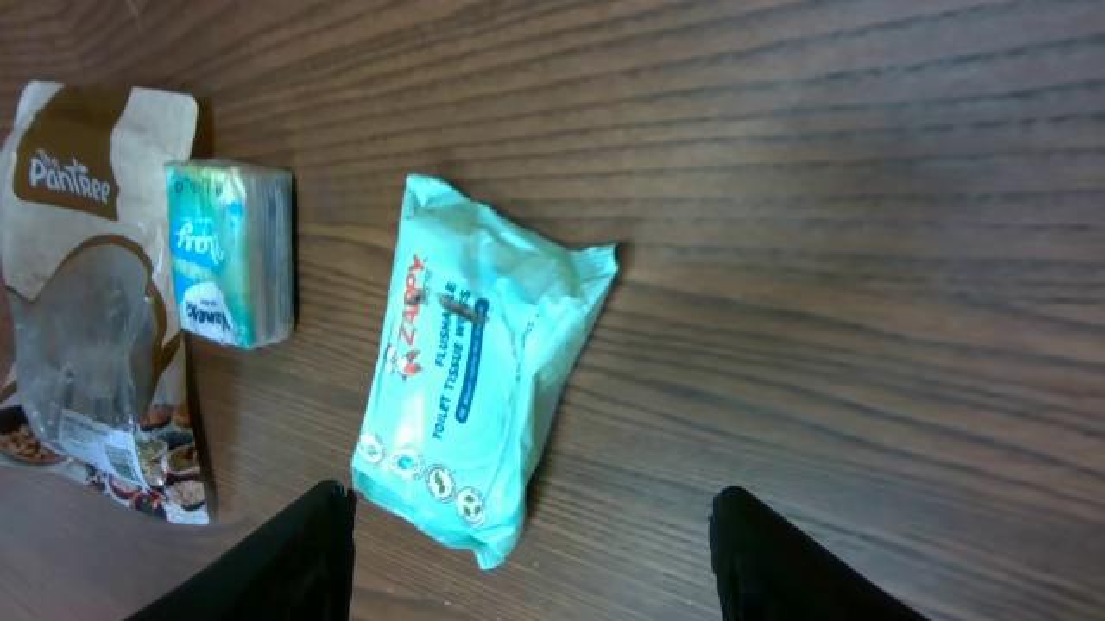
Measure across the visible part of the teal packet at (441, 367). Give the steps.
True span ≈ 6.6 cm
Edges: (380, 345), (554, 408)
Span in the image = √((554 - 380)² + (408 - 345)²) = 185 px
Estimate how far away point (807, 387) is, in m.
0.162
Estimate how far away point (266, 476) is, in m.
0.288
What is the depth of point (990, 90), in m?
0.131
